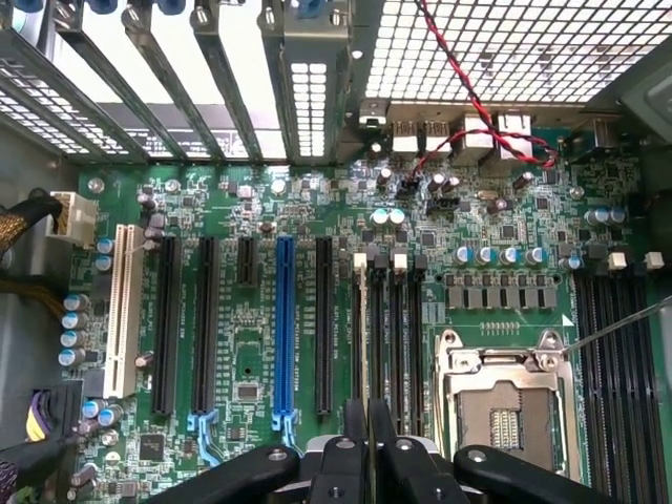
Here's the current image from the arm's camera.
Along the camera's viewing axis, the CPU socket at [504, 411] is 21.8 centimeters out.
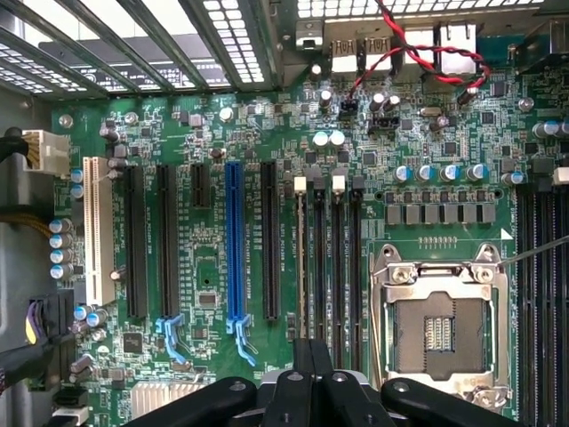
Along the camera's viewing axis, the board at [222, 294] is 21.1 centimeters out.
